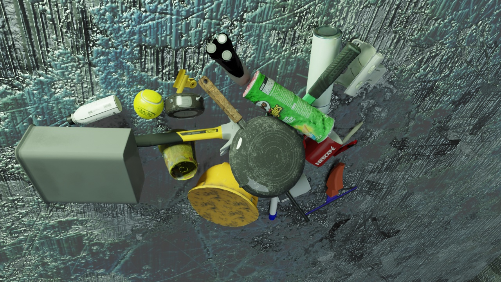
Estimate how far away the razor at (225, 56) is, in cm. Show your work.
Opposite edges: (213, 39), (248, 81)
Real size parallel to the image plane ~ 12.3 cm
Size in pixels = sqrt((248 - 213)**2 + (81 - 39)**2) = 55 px
Focal length ~ 360 px
Distance = focal length * real size / size in pixels = 360 * 12.3 / 55 = 80.5 cm
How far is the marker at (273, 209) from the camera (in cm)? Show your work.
Opposite edges: (274, 197), (272, 220)
Real size parallel to the image plane ~ 8.1 cm
Size in pixels = sqrt((274 - 272)**2 + (220 - 197)**2) = 23 px
Distance = focal length * real size / size in pixels = 360 * 8.1 / 23 = 126.8 cm
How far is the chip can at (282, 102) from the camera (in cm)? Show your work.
Opposite edges: (249, 82), (330, 133)
Real size parallel to the image plane ~ 22.6 cm
Size in pixels = sqrt((330 - 249)**2 + (133 - 82)**2) = 96 px
Distance = focal length * real size / size in pixels = 360 * 22.6 / 96 = 84.8 cm
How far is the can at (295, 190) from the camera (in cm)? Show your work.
Opposite edges: (278, 202), (306, 176)
Real size parallel to the image plane ~ 12.2 cm
Size in pixels = sqrt((306 - 278)**2 + (202 - 176)**2) = 38 px
Distance = focal length * real size / size in pixels = 360 * 12.2 / 38 = 115.6 cm
